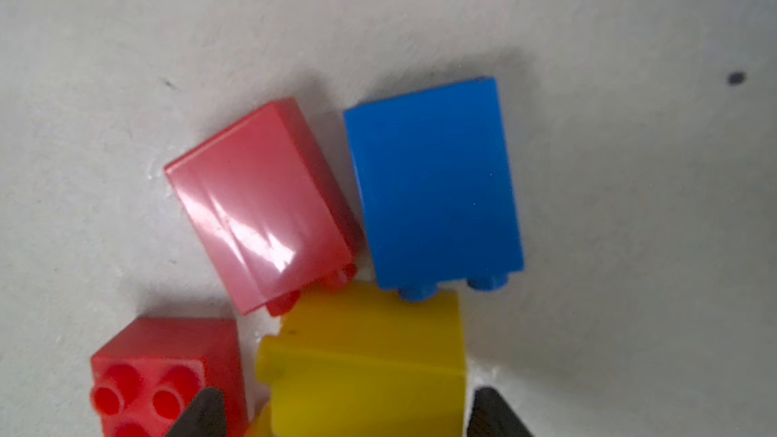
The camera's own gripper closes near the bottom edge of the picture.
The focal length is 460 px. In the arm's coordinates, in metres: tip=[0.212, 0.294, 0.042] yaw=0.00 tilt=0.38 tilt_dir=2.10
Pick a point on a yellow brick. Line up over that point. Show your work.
Yellow brick: at (366, 407)
Where the gripper would land: (344, 418)
Error right in the picture ≈ 0.005 m
Error up in the picture ≈ 0.003 m
Picture right, in the arm's axes = (cos(yaw), sin(yaw)) = (cos(0.00), sin(0.00)) = (1.000, 0.000)
Picture up, in the arm's axes = (-sin(yaw), cos(yaw)) = (0.000, 1.000)
Move = error right * picture right + error up * picture up = 0.005 * (1.000, 0.000) + 0.003 * (0.000, 1.000) = (0.005, 0.003) m
New position = tip + move = (0.212, 0.294) + (0.005, 0.003) = (0.217, 0.297) m
Length of the move = sqrt(0.005^2 + 0.003^2) = 0.006 m
Lined up before the move (within 0.02 m)? 0.006 < 0.02, so yes
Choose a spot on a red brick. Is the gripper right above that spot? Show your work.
Red brick: at (261, 203)
Where the gripper would land: (344, 418)
Error right in the picture ≈ -0.022 m
Error up in the picture ≈ 0.038 m
Picture right, in the arm's axes = (cos(yaw), sin(yaw)) = (cos(0.00), sin(0.00)) = (1.000, 0.000)
Picture up, in the arm's axes = (-sin(yaw), cos(yaw)) = (0.000, 1.000)
Move = error right * picture right + error up * picture up = -0.022 * (1.000, 0.000) + 0.038 * (0.000, 1.000) = (-0.022, 0.038) m
New position = tip + move = (0.212, 0.294) + (-0.022, 0.038) = (0.190, 0.332) m
Length of the move = sqrt((-0.022)^2 + 0.038^2) = 0.044 m
Lined up (within 0.02 m)? 0.044 >= 0.02, so no
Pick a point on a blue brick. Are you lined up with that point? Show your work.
Blue brick: at (437, 181)
Where the gripper would land: (344, 418)
Error right in the picture ≈ 0.019 m
Error up in the picture ≈ 0.045 m
Picture right, in the arm's axes = (cos(yaw), sin(yaw)) = (cos(0.00), sin(0.00)) = (1.000, 0.000)
Picture up, in the arm's axes = (-sin(yaw), cos(yaw)) = (0.000, 1.000)
Move = error right * picture right + error up * picture up = 0.019 * (1.000, 0.000) + 0.045 * (0.000, 1.000) = (0.019, 0.045) m
New position = tip + move = (0.212, 0.294) + (0.019, 0.045) = (0.231, 0.339) m
Length of the move = sqrt(0.019^2 + 0.045^2) = 0.049 m
Lined up (within 0.02 m)? 0.049 >= 0.02, so no
